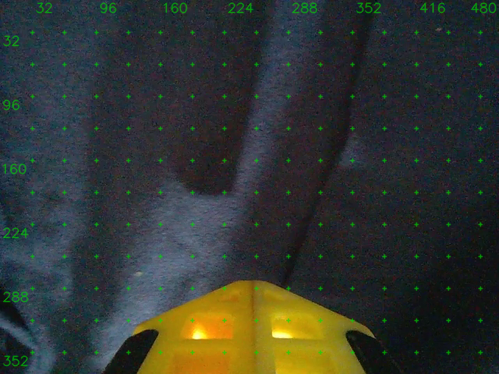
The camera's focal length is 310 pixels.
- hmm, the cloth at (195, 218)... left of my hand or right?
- Left
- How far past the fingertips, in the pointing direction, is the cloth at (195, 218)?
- About 19 mm
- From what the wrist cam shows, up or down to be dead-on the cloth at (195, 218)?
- Up
